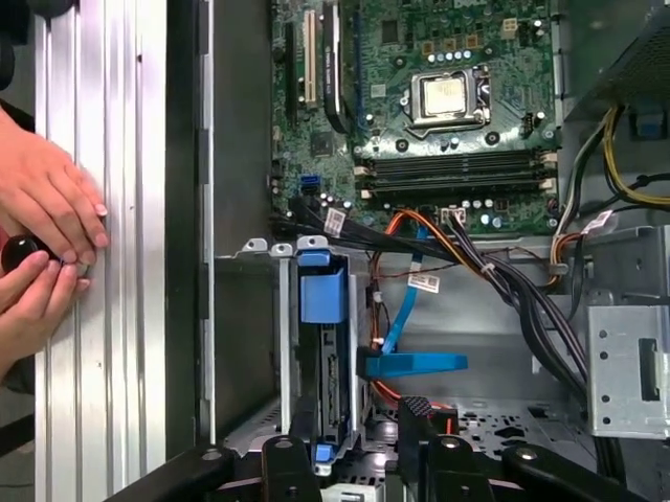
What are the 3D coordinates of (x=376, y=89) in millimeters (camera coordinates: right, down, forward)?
(39, -151, 372)

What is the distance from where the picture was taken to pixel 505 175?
0.337 m

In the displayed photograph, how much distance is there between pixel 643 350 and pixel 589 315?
2.8cm

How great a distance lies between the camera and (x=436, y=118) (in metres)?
0.356

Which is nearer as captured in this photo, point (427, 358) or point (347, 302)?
point (427, 358)

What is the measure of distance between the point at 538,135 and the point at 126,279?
425 millimetres

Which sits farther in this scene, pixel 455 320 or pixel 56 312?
pixel 56 312

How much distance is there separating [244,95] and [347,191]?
0.119 meters

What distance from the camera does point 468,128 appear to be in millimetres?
351

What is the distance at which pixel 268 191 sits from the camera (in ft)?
1.228

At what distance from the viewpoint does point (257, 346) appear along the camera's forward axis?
34.4 centimetres

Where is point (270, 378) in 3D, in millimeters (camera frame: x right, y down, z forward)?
(-56, 108, 370)

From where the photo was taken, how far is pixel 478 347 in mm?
361

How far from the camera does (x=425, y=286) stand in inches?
12.35

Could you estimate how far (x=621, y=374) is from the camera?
0.192 m

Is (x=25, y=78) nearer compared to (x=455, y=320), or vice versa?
(x=455, y=320)

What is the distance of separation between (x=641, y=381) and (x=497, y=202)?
0.594 feet
